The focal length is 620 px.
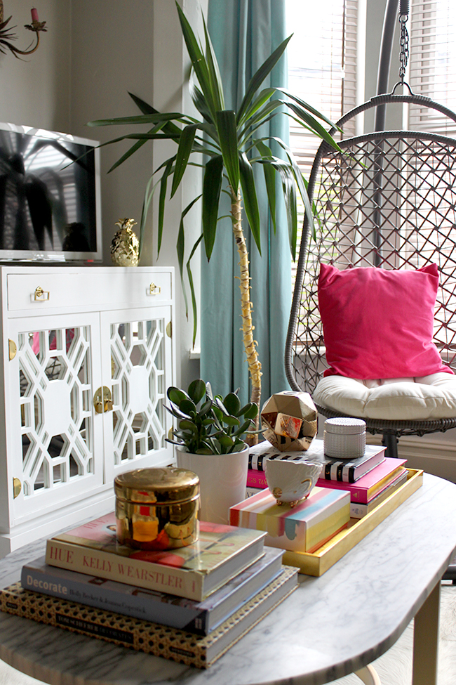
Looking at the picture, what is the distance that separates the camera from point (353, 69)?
2.91 metres

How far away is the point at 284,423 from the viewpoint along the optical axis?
1089 millimetres

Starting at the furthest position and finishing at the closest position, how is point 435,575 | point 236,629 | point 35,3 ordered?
point 35,3
point 435,575
point 236,629

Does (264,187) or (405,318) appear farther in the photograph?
(264,187)

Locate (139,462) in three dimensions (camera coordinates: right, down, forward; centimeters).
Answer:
(-33, 45, 231)

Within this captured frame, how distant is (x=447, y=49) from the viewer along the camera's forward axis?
9.01 feet

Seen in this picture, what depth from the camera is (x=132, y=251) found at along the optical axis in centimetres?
232

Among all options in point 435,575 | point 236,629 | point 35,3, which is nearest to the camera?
point 236,629

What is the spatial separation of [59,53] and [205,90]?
38.5 inches

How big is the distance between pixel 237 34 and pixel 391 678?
7.90 ft

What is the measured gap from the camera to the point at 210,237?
188 centimetres

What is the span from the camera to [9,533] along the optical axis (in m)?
1.78

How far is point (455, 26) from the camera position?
2723mm

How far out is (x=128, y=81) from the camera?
2.60 meters

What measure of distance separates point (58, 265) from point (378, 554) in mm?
1910

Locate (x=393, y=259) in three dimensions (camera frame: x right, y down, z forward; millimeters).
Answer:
(772, -385, 2863)

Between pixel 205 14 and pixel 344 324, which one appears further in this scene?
pixel 205 14

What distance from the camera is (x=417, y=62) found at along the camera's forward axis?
2.81m

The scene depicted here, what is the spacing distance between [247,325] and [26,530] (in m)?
0.98

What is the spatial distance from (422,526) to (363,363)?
114 cm

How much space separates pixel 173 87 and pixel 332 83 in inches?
32.1

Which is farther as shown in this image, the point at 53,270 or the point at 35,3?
the point at 35,3

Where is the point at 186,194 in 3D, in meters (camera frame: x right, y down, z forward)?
(-0.18, -0.64, 2.67)
